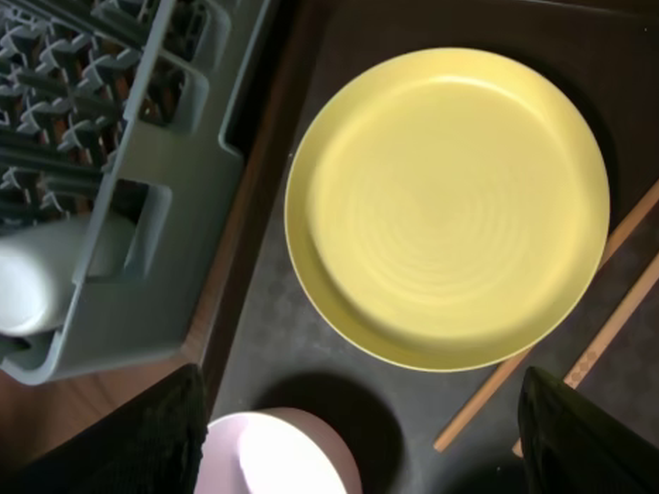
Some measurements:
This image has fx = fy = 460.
1. Compute the depth of the dark serving tray at (x=648, y=71) in camera coordinates.
0.245 m.
2. Compute the depth of the white bowl at (x=274, y=450) in camera coordinates.
0.296 m.
3. Compute the depth of the yellow plate at (x=448, y=191) in camera coordinates.
0.277 m.
4. Is the white bowl at (x=274, y=450) to the gripper's left or to its right?
Left.
5. What up/down adjustment of the end effector, in its own frame, centers it on the white bowl at (x=274, y=450)?
0.178 m down.
6. In the camera's picture, would you move the gripper up or down to point at the dark serving tray at (x=648, y=71)?
Up.
